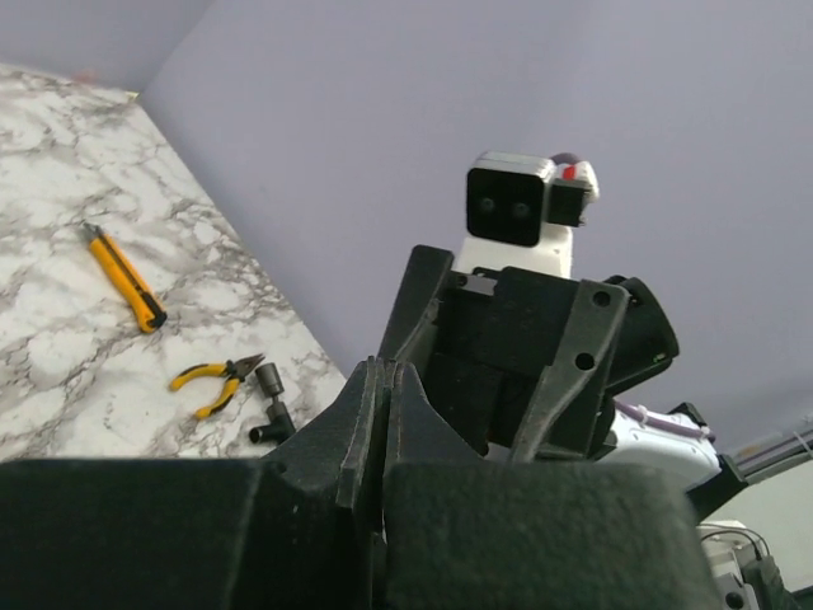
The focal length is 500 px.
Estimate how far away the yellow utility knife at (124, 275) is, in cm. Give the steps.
True size ≈ 14.3 cm
Endpoints: (93, 225), (157, 327)
Size in pixels = √((157 - 93)² + (327 - 225)²) = 120 px
Distance from the camera = focal length · true size / size in pixels = 500 · 14.3 / 120 = 59.6 cm
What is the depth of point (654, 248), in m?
0.702
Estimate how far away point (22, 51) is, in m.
0.630
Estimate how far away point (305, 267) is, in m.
0.840
